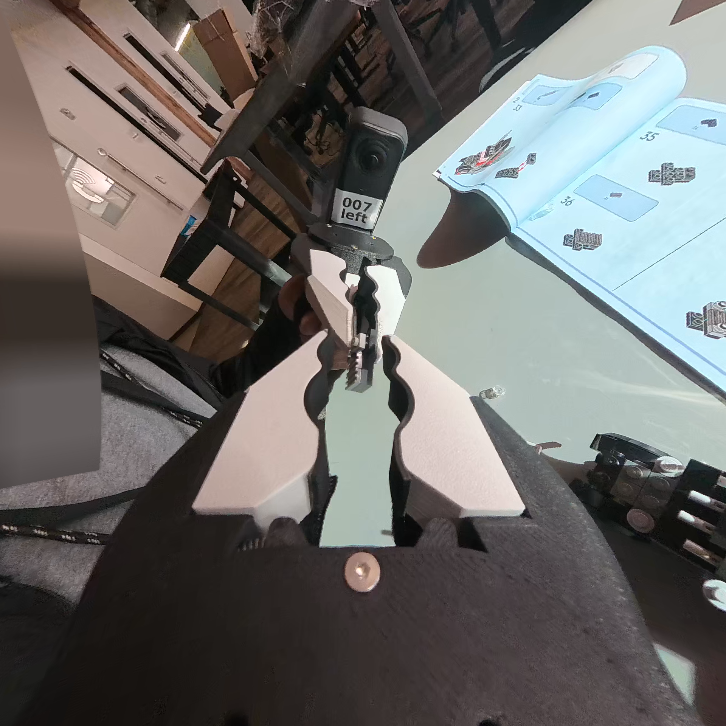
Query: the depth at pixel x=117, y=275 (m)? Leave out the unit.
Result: 3.4
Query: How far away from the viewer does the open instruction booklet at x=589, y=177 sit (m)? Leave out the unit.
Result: 0.2
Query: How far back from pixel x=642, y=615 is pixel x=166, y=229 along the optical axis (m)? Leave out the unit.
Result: 3.9
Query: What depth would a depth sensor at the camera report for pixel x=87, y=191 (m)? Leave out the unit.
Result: 3.5
